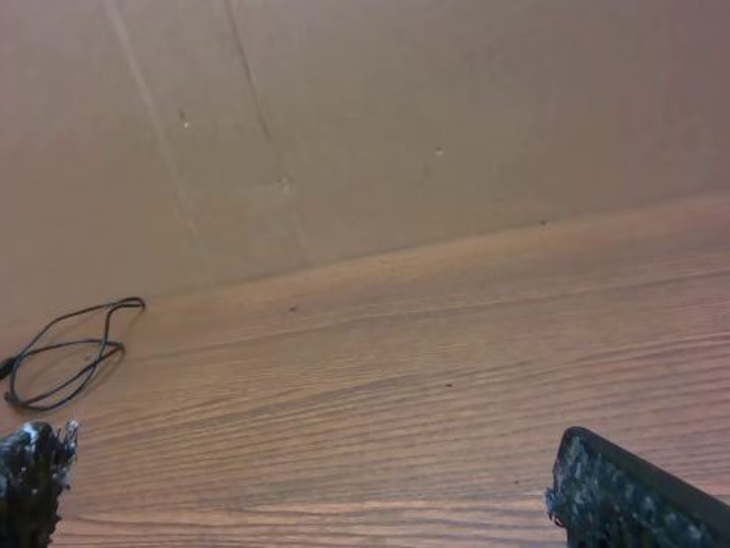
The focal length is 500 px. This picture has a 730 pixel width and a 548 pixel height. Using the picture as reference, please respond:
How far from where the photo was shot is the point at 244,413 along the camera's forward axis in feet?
1.362

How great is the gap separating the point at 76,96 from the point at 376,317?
18.50 inches

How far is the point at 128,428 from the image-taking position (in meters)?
0.432

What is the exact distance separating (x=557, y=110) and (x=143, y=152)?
1.635 feet

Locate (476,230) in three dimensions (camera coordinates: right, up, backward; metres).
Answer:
(0.135, 0.053, -0.620)

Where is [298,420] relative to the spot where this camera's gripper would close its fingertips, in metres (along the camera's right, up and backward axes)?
(-0.044, -0.083, -0.297)

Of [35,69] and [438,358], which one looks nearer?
[438,358]

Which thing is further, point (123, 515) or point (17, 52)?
point (17, 52)

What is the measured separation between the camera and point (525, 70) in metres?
0.539

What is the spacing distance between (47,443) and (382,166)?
543mm

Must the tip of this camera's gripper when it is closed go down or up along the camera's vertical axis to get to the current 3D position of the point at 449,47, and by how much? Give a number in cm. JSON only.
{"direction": "up", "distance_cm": 27.5}

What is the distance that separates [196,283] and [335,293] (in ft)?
0.783

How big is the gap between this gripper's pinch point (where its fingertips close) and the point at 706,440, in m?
0.295

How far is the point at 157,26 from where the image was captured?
1.792 feet

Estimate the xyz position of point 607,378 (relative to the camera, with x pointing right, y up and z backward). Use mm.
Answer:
(168, -73, -361)

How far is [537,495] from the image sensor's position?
0.291 m

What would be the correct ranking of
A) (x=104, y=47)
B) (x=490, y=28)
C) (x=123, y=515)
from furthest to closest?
1. (x=104, y=47)
2. (x=490, y=28)
3. (x=123, y=515)

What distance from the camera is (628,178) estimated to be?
0.579 metres

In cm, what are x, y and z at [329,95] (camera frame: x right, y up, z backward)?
(-4.2, 20.6, -56.6)

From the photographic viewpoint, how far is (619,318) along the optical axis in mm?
416

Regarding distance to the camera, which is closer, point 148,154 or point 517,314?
point 517,314

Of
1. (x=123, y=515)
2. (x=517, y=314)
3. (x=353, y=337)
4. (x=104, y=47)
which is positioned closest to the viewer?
(x=123, y=515)

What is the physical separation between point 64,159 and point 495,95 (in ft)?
1.813

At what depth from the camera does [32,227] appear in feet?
2.224

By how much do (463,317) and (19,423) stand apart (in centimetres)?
46.9

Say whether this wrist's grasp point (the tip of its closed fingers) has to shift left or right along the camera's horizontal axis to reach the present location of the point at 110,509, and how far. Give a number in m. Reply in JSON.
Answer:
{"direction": "left", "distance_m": 0.180}

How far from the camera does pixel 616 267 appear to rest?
1.589 feet
